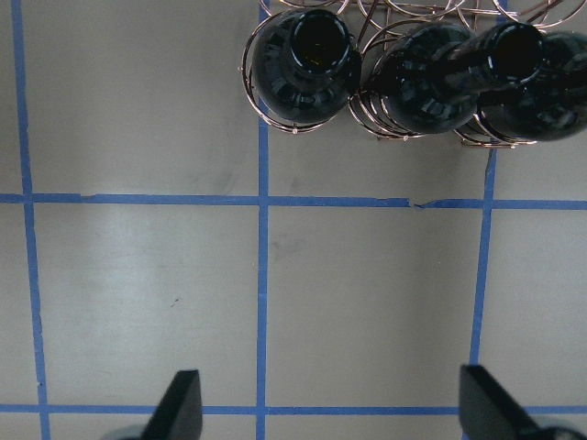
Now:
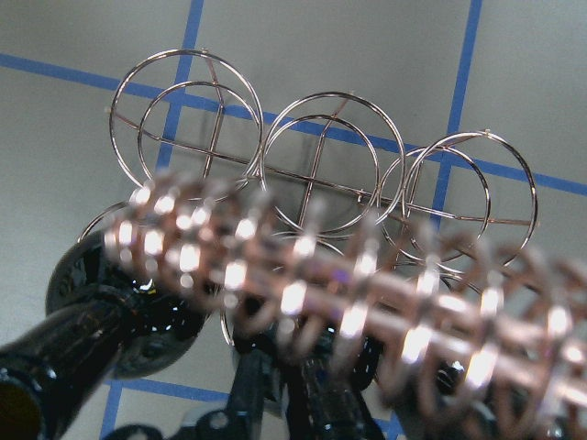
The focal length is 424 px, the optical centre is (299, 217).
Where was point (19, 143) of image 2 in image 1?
[147, 23]
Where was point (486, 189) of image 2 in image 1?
out of view
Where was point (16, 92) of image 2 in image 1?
out of view
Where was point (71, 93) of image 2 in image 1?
out of view
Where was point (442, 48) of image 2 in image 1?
out of view
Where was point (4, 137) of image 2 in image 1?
[134, 20]
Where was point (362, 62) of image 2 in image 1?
out of view
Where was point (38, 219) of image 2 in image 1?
[177, 83]
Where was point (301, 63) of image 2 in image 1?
out of view
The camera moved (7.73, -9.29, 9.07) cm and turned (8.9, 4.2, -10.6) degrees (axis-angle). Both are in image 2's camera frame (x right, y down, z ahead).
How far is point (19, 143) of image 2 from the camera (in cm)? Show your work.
Same point in image 1: (147, 23)
Lens distortion: small
Without the rotation = (147, 23) rotated by (-8.9, -4.2, 10.6) degrees = (153, 68)
Parallax in x = 153 - 19 = 134 px
Pixels from centre = 153 - 299 = -146 px
Depth = (focal length * move right - pixels from centre * move ahead) / parallax = (424 * 7.73 - (-146) * 9.07) / 134 = (3277.52 - (-1324.22)) / 134 = 4601.74 / 134 = 34.3 cm
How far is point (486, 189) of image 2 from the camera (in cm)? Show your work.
Same point in image 1: out of view, so can't triangulate
Depth by eye: about 36.5 cm
